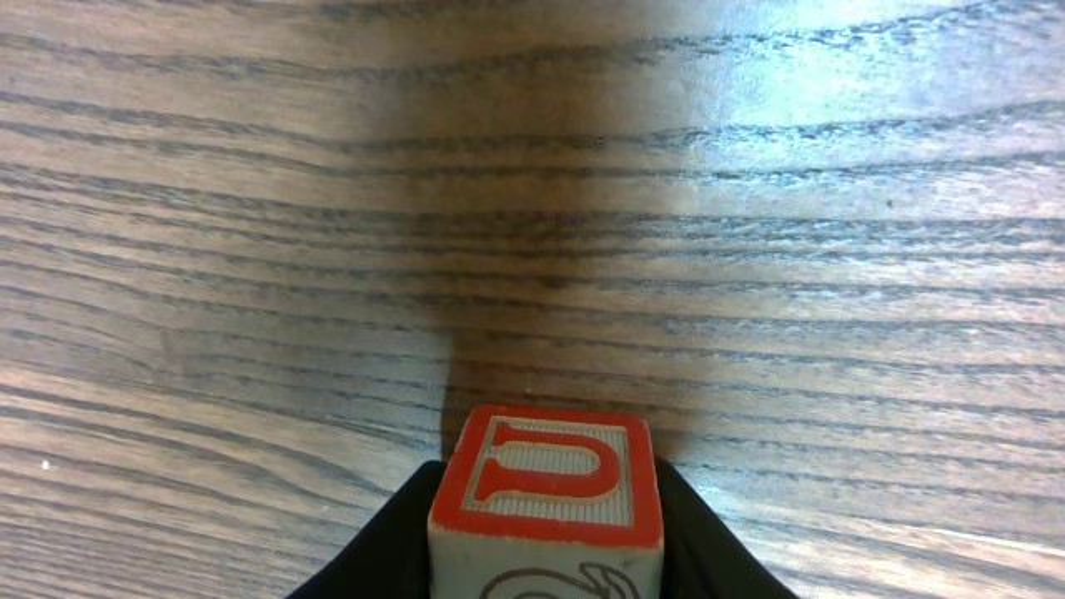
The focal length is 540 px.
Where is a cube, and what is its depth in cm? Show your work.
Pixel: (544, 516)
Opposite edges: (435, 502), (658, 502)
Apparent size = 658 - 435 = 223 px
True size ≈ 3.1 cm
Distance from the camera = focal length · true size / apparent size = 540 · 3.1 / 223 = 7.5 cm
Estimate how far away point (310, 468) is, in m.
0.104
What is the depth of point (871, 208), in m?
0.078
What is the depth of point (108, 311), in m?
0.098
